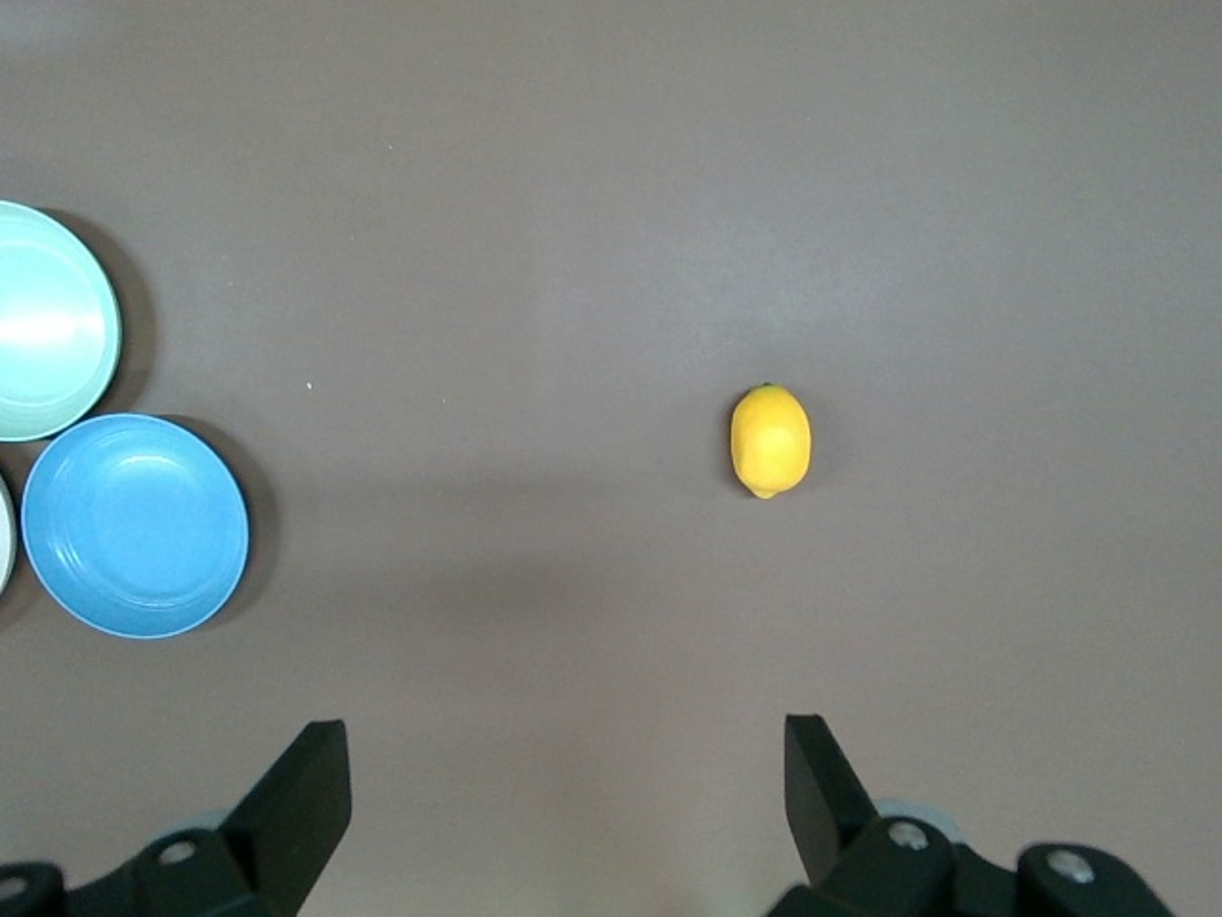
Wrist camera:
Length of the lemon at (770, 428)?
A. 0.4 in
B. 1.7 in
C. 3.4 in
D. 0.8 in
C
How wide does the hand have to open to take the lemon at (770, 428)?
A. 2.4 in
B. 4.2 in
A
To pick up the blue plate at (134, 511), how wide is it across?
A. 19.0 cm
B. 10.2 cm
A
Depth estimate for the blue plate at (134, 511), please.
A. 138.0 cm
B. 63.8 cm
B
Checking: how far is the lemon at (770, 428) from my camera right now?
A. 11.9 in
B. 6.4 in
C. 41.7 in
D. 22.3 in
D
